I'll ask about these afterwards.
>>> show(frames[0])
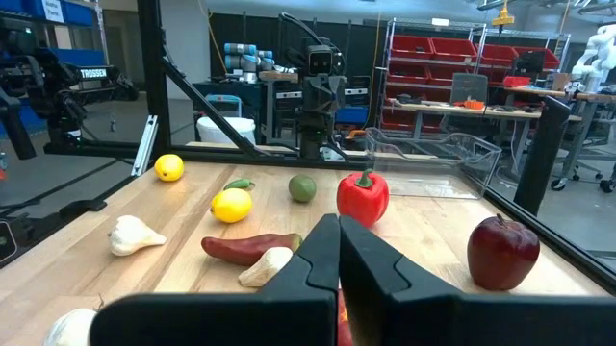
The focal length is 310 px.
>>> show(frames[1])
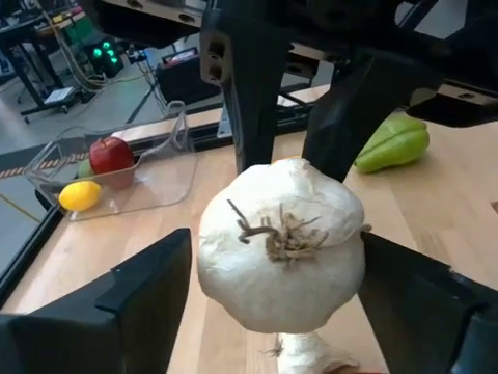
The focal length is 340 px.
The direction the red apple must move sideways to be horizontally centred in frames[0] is left.
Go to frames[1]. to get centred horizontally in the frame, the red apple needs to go right.
